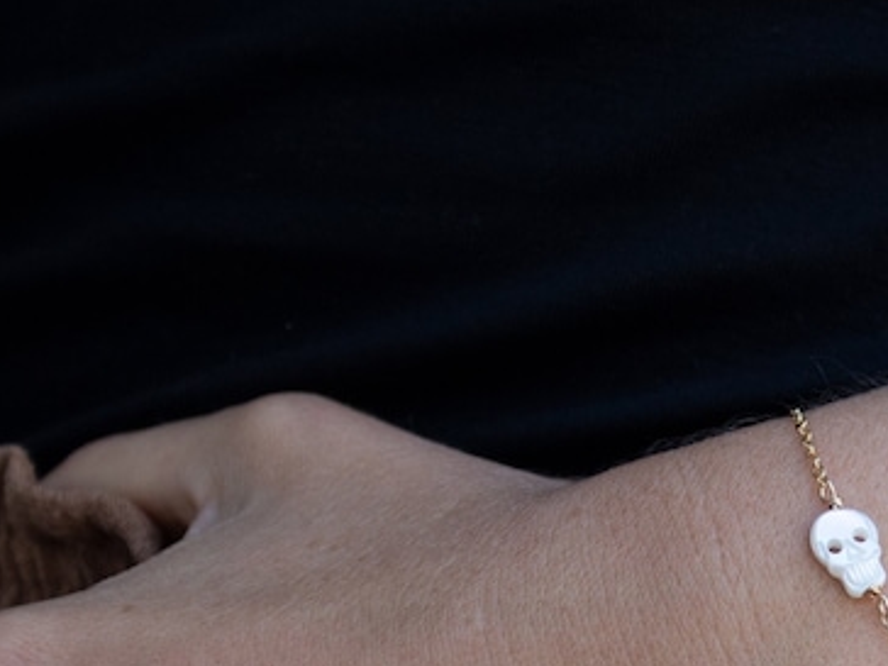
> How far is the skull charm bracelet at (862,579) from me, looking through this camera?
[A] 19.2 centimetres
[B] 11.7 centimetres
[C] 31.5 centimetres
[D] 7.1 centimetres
[C]
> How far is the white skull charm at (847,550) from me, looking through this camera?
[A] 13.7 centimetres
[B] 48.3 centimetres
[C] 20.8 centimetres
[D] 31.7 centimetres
[D]
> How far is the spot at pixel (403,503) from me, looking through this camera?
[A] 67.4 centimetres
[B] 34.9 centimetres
[B]
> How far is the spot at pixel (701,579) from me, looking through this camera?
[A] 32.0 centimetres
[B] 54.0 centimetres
[A]
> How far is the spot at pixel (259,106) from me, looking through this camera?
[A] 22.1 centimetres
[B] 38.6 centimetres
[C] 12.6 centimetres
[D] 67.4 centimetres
[B]
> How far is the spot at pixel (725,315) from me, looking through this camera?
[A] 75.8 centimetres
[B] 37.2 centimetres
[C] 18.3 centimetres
[B]
